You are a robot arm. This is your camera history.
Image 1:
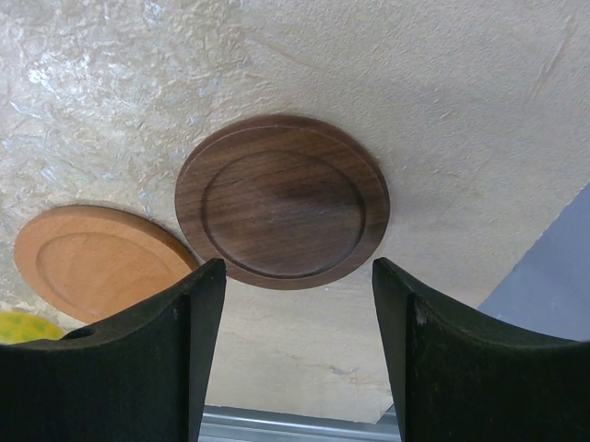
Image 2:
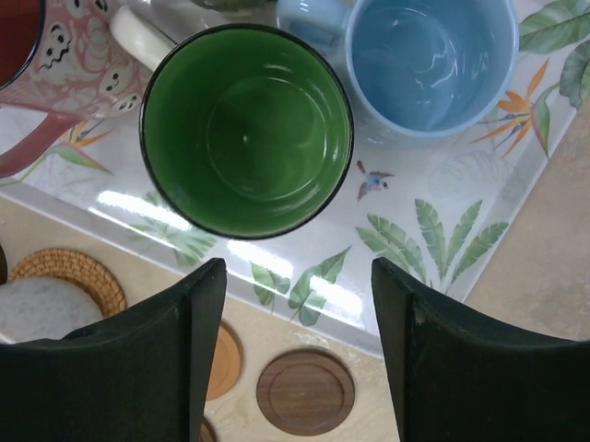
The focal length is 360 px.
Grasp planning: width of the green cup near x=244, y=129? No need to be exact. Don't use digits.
Ten centimetres
